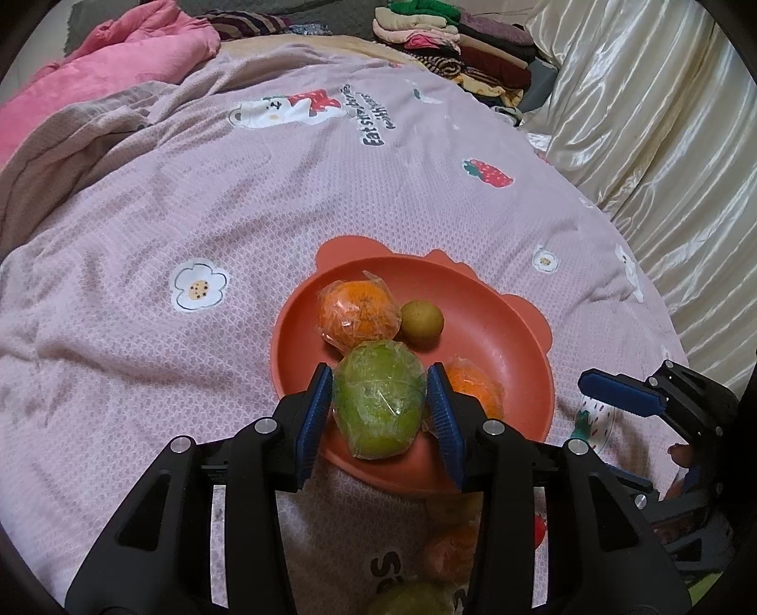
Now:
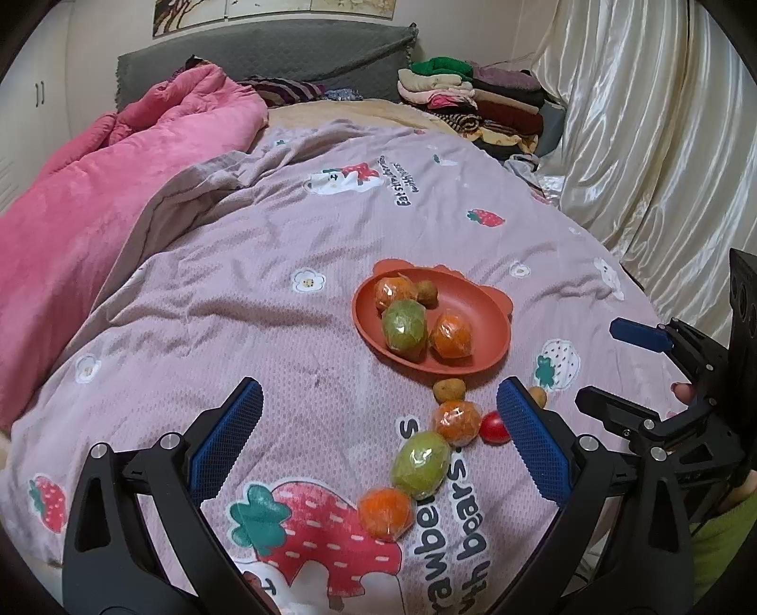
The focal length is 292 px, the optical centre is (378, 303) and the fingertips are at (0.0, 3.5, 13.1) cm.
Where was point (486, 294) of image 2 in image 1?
[515, 314]
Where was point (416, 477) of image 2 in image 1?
out of view
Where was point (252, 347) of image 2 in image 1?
[116, 423]
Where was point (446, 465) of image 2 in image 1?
out of view
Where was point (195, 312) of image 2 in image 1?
[43, 354]
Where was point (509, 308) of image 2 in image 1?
[548, 339]
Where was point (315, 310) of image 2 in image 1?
[199, 361]
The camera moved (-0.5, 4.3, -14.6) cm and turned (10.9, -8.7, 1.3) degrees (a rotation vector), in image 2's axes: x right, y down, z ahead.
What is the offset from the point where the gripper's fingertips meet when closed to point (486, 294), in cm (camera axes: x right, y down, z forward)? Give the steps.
In image 1: (515, 314)
Lens distortion: small
Corrected for the turn = (515, 314) rotated by (-10.9, 8.7, -1.3) degrees = (579, 370)
Shift in x = 579 − 486 = 93 px
Pixels from centre = 579 − 378 = 201 px
Depth = (focal length × move right − pixels from centre × move ahead) ÷ shift = (292 × (-0.5) − 201 × (-14.6)) ÷ 93 = (-146 − (-2934.6)) ÷ 93 = 2788.6 ÷ 93 = 30.0 cm
Right of the camera ≈ 11.6 cm
Down from the camera ≈ -0.9 cm
Offset = (right, down, depth) − fingertips = (11.6, -0.9, 30.0) − (0.0, 3.5, 13.1) = (11.6, -4.4, 16.9) cm
Between the fingers? no
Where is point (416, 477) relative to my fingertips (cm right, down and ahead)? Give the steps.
In image 1: out of view, so can't triangulate
Estimated depth ≈ 16.8 cm
Right of the camera ≈ 2.5 cm
Down from the camera ≈ 11.6 cm
Offset = (right, down, depth) − fingertips = (2.5, 11.6, 16.8) − (0.0, 3.5, 13.1) = (2.5, 8.1, 3.7) cm
Between the fingers? no
